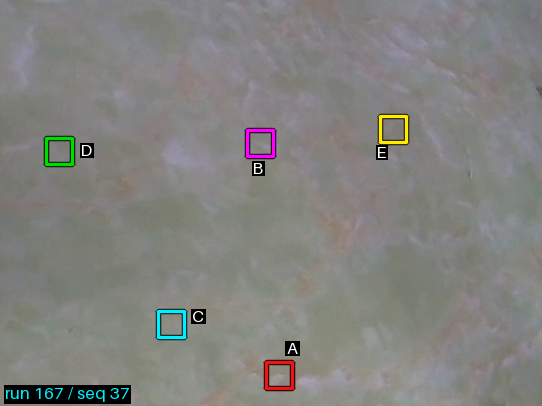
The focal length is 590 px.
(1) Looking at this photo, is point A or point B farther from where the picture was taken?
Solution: point B
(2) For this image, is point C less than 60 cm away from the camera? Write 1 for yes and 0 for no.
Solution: 1
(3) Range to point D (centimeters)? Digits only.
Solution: 30.0
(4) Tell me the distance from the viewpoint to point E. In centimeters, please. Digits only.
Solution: 46.0
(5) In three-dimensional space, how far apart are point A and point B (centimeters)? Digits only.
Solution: 14.5
